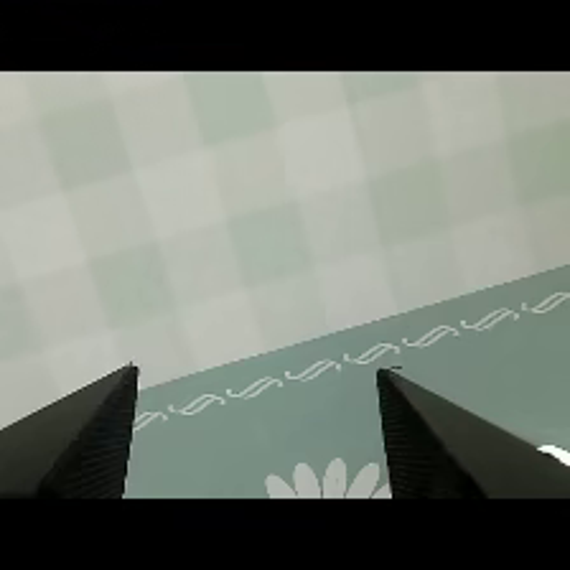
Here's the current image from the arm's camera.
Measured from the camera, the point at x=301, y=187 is 33 centimetres away.
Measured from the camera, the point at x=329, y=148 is 32 centimetres away.
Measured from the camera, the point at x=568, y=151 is 33 centimetres away.
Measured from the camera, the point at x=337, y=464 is 36 centimetres away.
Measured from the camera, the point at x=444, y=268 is 34 centimetres away.
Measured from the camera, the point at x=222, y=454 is 36 centimetres away.
